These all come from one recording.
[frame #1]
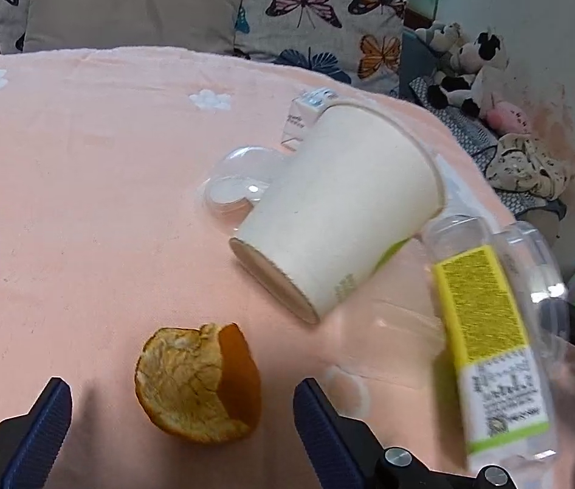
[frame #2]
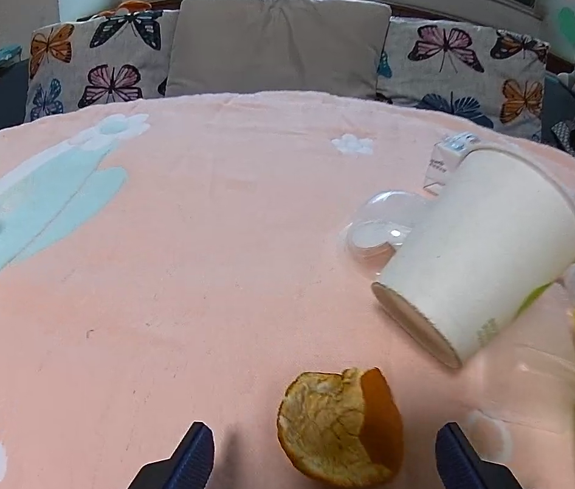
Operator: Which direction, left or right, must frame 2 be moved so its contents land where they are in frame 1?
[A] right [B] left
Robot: [B] left
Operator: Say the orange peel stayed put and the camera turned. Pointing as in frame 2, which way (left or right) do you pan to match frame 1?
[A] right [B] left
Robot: [A] right
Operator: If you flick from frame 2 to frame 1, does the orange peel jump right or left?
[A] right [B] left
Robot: [B] left
